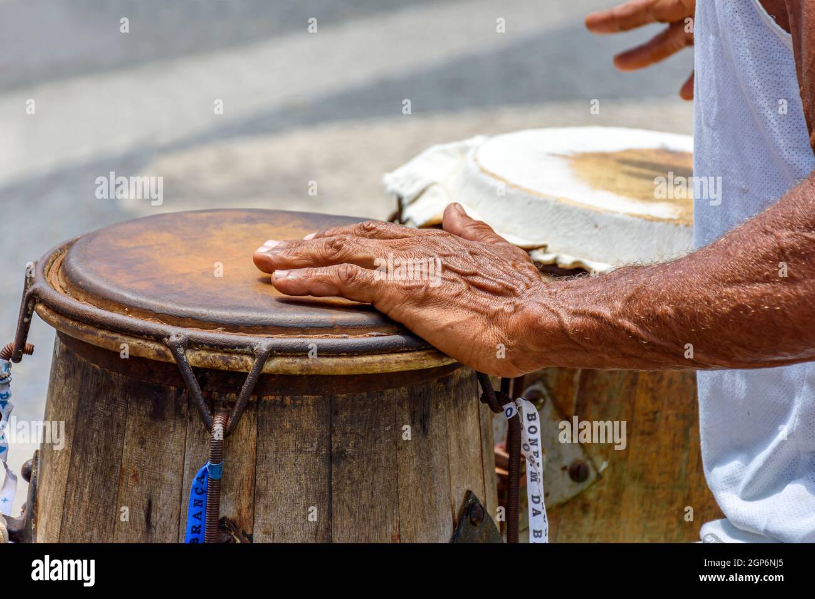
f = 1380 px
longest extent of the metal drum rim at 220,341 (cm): 27.8
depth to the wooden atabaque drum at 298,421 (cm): 89.6
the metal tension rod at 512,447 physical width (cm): 0.9
